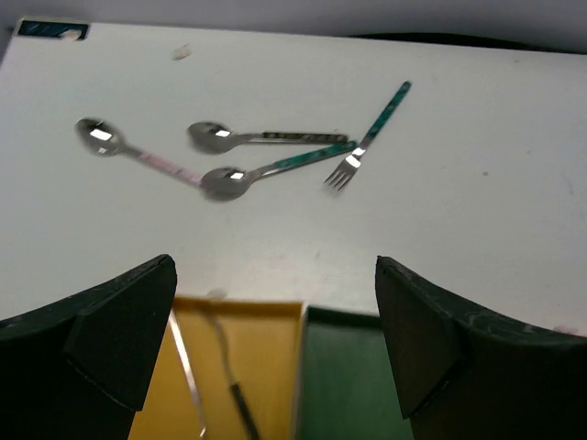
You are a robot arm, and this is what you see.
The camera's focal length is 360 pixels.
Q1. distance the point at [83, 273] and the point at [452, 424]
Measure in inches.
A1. About 17.8 inches.

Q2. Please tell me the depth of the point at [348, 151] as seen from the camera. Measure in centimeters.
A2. About 48.4 centimeters.

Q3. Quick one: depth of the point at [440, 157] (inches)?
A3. About 19.1 inches.

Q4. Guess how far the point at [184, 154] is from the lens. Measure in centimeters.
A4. About 48.4 centimeters.

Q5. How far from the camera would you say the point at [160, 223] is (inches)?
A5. About 17.8 inches.

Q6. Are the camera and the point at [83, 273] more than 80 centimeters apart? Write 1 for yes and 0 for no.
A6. 0

